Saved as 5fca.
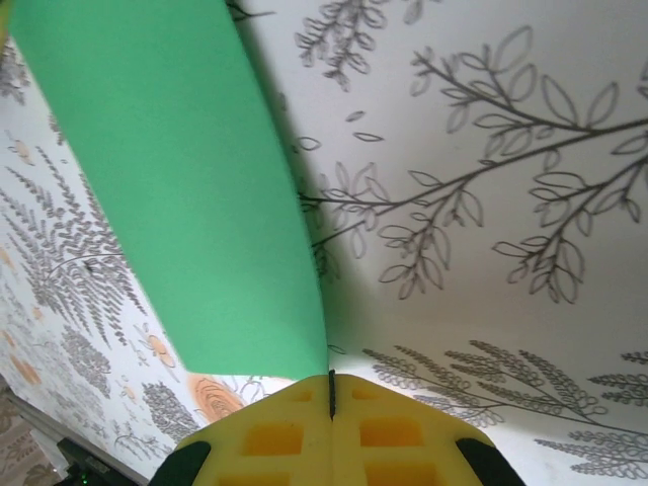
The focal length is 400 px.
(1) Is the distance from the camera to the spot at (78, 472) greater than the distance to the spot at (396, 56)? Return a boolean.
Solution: true
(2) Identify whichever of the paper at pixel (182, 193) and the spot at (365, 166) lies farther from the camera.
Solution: the paper at pixel (182, 193)
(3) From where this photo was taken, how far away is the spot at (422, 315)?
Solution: 8.6 cm
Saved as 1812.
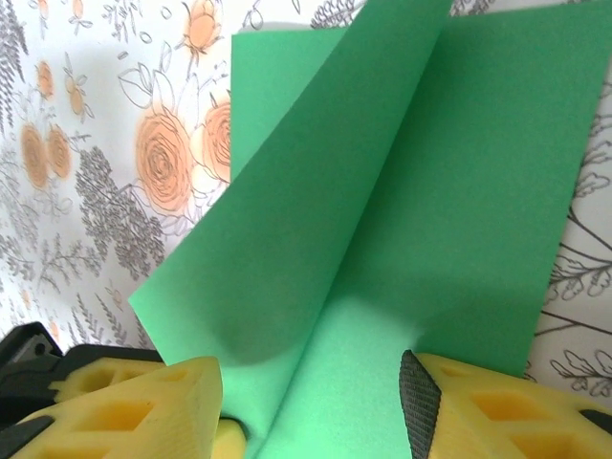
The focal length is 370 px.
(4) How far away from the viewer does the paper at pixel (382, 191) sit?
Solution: 8.8 cm
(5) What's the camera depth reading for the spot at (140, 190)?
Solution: 16.5 cm
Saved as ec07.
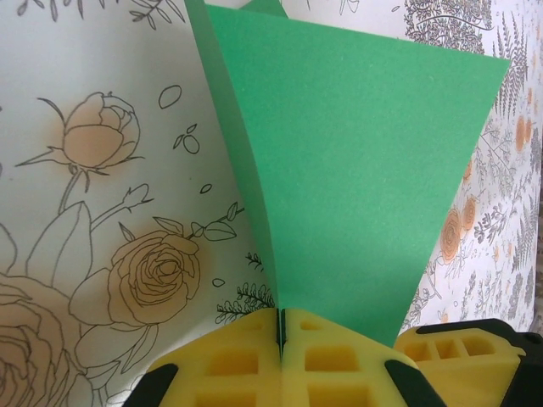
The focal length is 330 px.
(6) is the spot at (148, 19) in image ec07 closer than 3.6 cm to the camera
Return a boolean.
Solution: false
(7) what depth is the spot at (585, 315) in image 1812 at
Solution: 7.2 cm
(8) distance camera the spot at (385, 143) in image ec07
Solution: 9.1 cm
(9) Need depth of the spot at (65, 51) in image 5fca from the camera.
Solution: 11.4 cm
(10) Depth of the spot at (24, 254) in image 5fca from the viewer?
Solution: 22.5 cm
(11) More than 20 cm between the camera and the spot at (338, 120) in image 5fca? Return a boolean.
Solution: false
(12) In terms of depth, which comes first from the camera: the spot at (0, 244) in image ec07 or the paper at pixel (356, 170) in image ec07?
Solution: the spot at (0, 244) in image ec07
